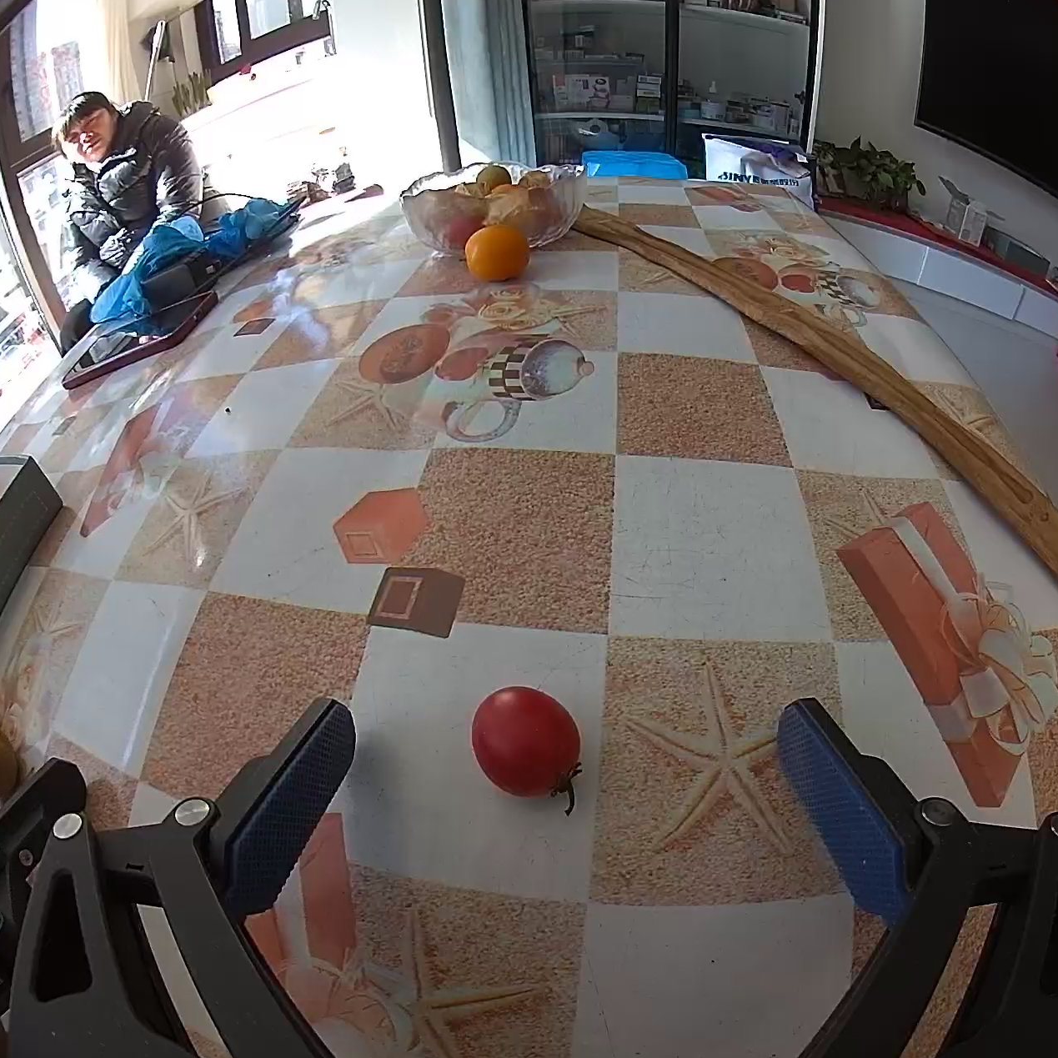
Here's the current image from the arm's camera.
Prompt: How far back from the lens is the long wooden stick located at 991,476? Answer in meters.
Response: 0.141 m.

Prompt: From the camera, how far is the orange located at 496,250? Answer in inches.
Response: 9.4 in.

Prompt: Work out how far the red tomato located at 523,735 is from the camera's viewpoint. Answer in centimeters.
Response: 9.7 cm.

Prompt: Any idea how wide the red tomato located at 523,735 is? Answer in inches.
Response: 0.9 in.

